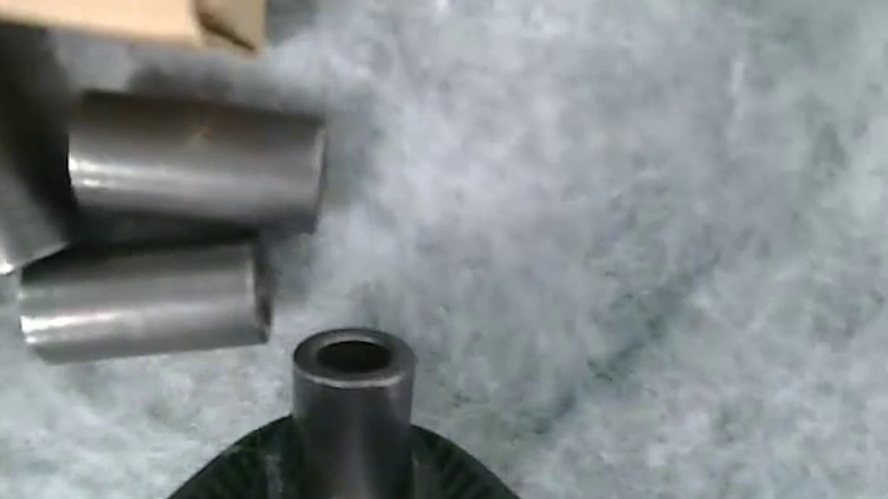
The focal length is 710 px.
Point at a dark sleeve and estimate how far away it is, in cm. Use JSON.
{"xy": [355, 394], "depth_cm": 9.9}
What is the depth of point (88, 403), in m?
0.12
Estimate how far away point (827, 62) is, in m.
0.11
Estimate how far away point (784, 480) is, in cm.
13.4
